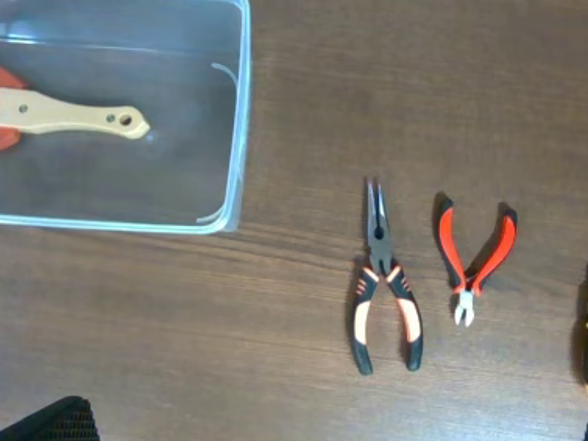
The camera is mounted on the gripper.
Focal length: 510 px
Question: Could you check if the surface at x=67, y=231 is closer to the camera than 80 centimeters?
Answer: yep

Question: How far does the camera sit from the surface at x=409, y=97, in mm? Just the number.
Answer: 466

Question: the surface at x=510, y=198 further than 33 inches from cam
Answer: nope

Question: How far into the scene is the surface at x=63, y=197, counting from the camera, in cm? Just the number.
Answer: 47.0

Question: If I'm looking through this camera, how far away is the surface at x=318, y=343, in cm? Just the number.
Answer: 44.0

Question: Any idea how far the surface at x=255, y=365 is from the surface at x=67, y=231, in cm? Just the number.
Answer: 20.4

